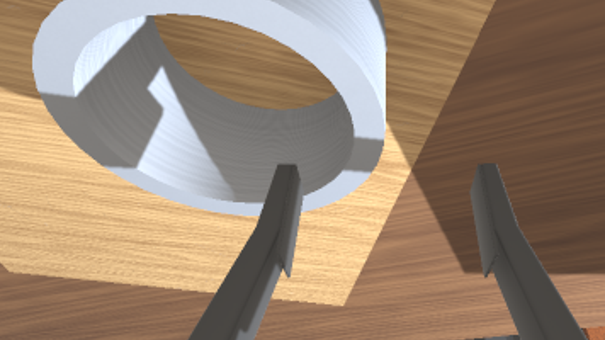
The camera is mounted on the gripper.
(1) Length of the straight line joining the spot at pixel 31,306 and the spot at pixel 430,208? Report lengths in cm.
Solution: Somewhere around 38.2 cm.
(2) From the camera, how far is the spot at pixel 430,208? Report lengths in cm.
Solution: 22.5 cm, roughly.
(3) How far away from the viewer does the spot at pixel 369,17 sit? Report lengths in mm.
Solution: 111 mm, roughly.
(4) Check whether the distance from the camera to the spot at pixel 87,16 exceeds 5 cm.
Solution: Yep
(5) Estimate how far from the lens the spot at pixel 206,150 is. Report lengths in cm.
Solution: Somewhere near 16.1 cm.
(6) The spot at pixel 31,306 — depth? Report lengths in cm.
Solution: Looks like 43.2 cm.
